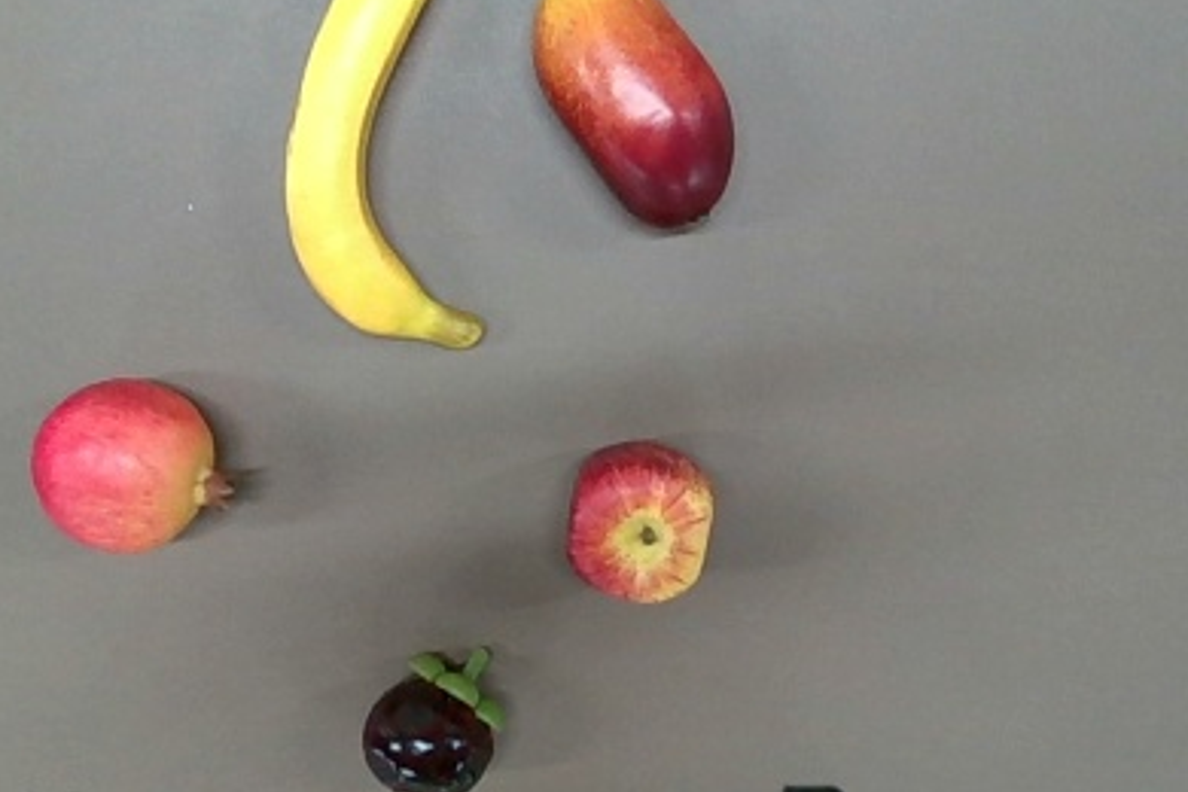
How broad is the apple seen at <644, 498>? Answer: Approx. 6.0 centimetres.
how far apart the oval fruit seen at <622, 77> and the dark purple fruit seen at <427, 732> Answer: Approx. 30.3 centimetres.
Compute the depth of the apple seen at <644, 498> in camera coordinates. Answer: Approx. 50.4 centimetres.
